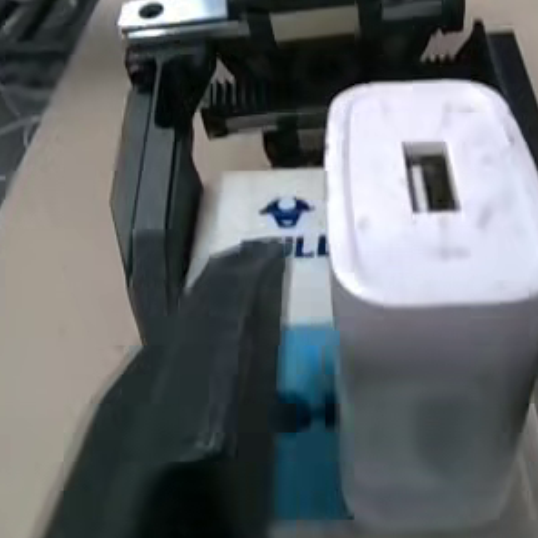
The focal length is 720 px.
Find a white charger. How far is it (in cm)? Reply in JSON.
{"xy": [446, 253], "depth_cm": 7.7}
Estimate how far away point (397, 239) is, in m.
0.078
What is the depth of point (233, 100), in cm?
16.9
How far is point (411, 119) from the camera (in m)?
0.092
